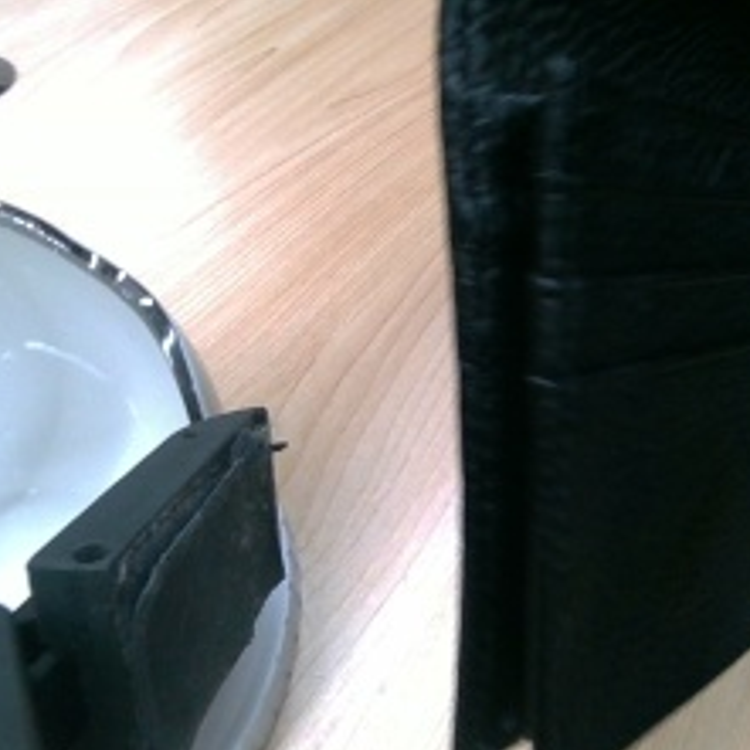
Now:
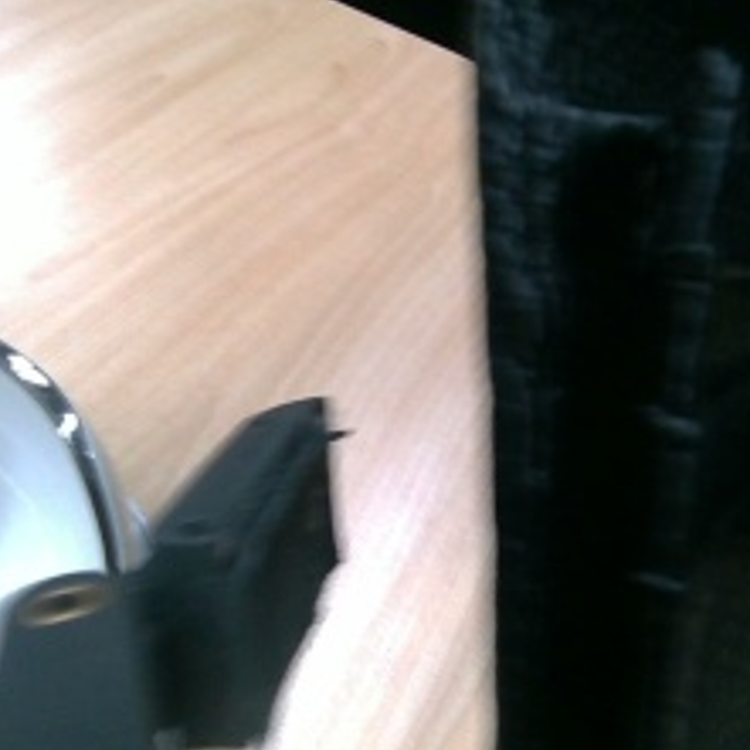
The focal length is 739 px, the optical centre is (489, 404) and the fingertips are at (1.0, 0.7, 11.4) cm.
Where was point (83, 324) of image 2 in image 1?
[199, 277]
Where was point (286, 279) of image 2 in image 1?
[388, 232]
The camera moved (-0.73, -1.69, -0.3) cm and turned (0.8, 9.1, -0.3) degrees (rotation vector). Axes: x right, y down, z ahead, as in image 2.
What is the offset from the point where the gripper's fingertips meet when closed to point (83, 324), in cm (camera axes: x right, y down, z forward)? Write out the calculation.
In image 1: (199, 277)
Lens distortion: small
With the camera's turn undone = (199, 277) rotated by (-0.8, -9.1, 0.3) degrees = (55, 276)
Disparity in y = 276 − 324 = -48 px
Pixels from centre = 276 − 404 = -128 px
Depth = (focal length × move down − pixels from centre × move ahead) ÷ disparity = (739 × (-1.69) − (-128) × (-0.3)) ÷ (-48) = (-1248.91 − 38.4) ÷ (-48) = -1287.31 ÷ (-48) = 26.8 cm
Right of the camera = (x − centre x) × depth ÷ focal length = (83 − 489) × 26.8 ÷ 739 = -14.7 cm
Down from the camera = (y − centre y) × depth ÷ focal length = (324 − 404) × 26.8 ÷ 739 = -2.9 cm
Offset = (right, down, depth) − fingertips = (-14.7, -2.9, 26.8) − (1.0, 0.7, 11.4) = (-15.7, -3.6, 15.4) cm
Would the fingertips close on that exact spot? no
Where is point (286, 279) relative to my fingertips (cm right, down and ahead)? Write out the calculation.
In image 1: (388, 232)
Lens distortion: small
With the camera's turn undone = (388, 232) rotated by (-0.8, -9.1, 0.3) degrees = (266, 236)
Disparity in y = 236 − 279 = -43 px
Pixels from centre = 236 − 404 = -168 px
Depth = (focal length × move down − pixels from centre × move ahead) ÷ disparity = (739 × (-1.69) − (-168) × (-0.3)) ÷ (-43) = (-1248.91 − 50.4) ÷ (-43) = -1299.31 ÷ (-43) = 30.2 cm
Right of the camera = (x − centre x) × depth ÷ focal length = (286 − 489) × 30.2 ÷ 739 = -8.3 cm
Down from the camera = (y − centre y) × depth ÷ focal length = (279 − 404) × 30.2 ÷ 739 = -5.1 cm
Offset = (right, down, depth) − fingertips = (-8.3, -5.1, 30.2) − (1.0, 0.7, 11.4) = (-9.3, -5.8, 18.8) cm
Would the fingertips close on that exact spot? no
